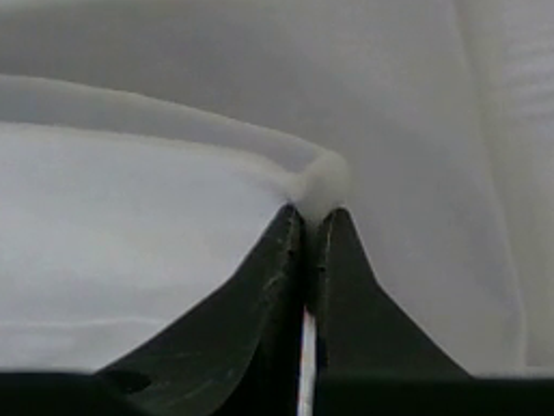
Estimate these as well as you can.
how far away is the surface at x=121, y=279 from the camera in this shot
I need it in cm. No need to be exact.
Approximately 28 cm

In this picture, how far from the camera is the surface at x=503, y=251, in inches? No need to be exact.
Approximately 10 in

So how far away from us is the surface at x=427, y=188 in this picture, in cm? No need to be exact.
Approximately 24 cm

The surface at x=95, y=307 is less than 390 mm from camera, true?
Yep

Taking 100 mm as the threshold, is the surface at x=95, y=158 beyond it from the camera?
Yep

